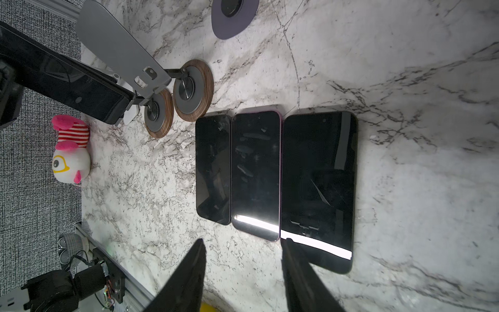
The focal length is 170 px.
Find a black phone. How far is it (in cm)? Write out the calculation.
Location: (212, 126)
Edges: (212, 220), (213, 115)
Size in the image = sqrt((213 - 212)**2 + (220 - 115)**2) = 105 px
Actual size ~ 14.5 cm
Distance = focal length * actual size / size in the image = 170 * 14.5 / 105 = 23.5 cm
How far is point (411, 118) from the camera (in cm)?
14.3
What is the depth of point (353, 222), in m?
0.159
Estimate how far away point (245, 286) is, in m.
0.237
